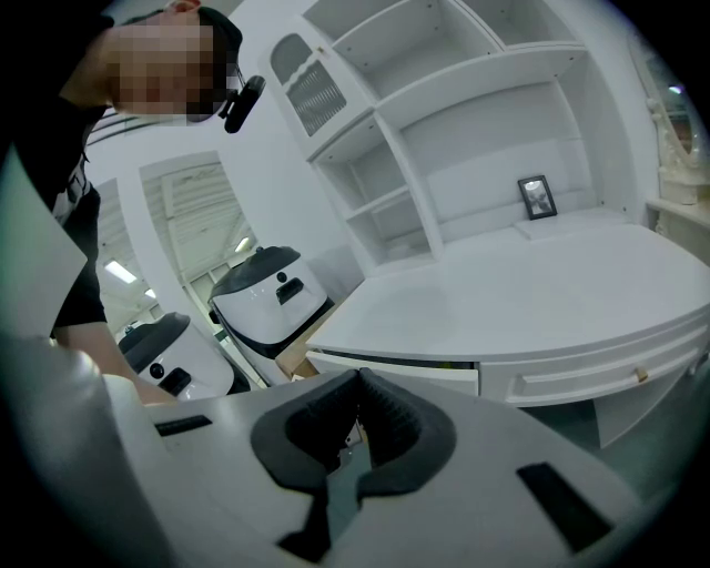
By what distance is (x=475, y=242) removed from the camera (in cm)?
53.4

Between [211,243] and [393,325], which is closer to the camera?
[393,325]

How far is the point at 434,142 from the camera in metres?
0.511

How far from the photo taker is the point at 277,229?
4.104 ft

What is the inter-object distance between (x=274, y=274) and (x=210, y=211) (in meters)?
3.012

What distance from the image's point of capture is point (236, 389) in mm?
575

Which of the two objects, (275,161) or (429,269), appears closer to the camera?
(429,269)

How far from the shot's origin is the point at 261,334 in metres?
0.721

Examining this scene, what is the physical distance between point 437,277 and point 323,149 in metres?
0.574

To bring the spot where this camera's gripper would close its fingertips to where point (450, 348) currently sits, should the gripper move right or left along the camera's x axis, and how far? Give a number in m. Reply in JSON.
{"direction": "right", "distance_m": 0.149}

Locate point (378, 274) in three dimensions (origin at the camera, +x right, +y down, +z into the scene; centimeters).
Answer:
(8.3, -5.2, 66.7)

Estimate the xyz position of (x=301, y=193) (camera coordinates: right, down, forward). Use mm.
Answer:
(-367, -605, 968)

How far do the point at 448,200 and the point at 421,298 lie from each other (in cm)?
50.0

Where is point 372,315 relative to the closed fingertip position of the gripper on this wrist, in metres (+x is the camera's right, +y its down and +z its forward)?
(0.043, 0.020, 0.322)

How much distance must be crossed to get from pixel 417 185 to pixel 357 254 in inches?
13.26

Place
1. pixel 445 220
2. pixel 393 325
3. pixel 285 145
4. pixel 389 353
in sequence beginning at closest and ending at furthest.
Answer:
pixel 389 353, pixel 393 325, pixel 445 220, pixel 285 145

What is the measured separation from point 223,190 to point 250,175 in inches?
66.90

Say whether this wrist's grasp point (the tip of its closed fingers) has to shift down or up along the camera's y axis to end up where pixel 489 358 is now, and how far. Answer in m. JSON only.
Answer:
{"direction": "down", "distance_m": 0.046}

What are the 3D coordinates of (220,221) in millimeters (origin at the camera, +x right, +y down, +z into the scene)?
(-3031, -1457, 2941)

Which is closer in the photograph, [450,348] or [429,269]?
[450,348]

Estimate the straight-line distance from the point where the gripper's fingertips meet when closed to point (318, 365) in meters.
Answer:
0.354

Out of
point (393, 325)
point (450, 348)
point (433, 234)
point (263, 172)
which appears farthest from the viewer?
point (263, 172)

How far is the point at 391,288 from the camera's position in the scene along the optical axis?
1.679ft

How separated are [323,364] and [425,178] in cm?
77.7

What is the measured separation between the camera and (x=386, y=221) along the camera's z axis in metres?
0.784

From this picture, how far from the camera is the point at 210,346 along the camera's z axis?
1.944 ft

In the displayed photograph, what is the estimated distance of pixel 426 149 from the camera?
0.539m
